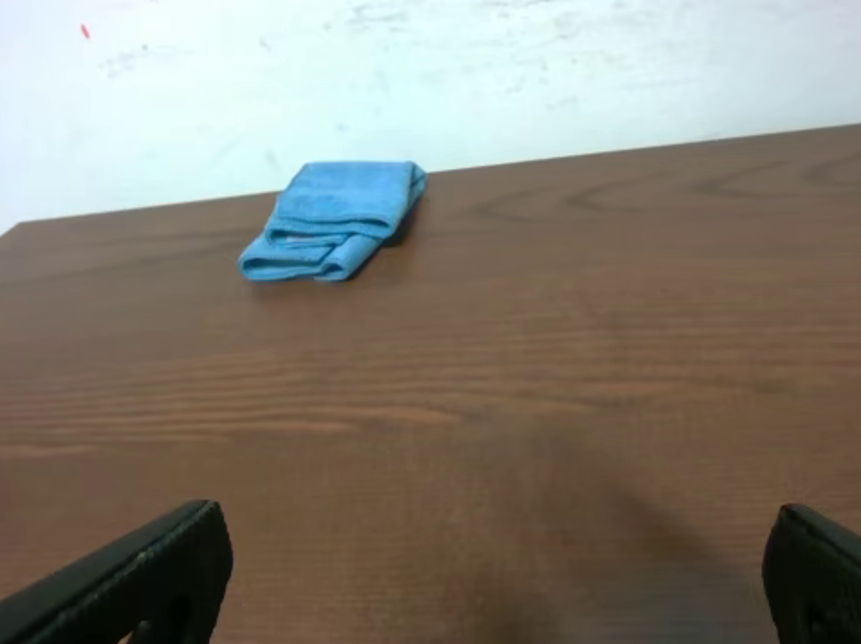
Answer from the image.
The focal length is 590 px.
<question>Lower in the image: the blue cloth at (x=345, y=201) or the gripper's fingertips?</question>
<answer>the gripper's fingertips</answer>
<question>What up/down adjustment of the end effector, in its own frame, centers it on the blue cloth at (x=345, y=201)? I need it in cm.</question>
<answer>5.0 down</answer>
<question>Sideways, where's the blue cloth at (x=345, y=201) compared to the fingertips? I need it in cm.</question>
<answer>12.3 left</answer>
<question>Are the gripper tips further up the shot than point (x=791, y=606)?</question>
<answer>yes</answer>
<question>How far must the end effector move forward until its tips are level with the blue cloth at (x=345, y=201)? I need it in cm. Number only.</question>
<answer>41.3</answer>
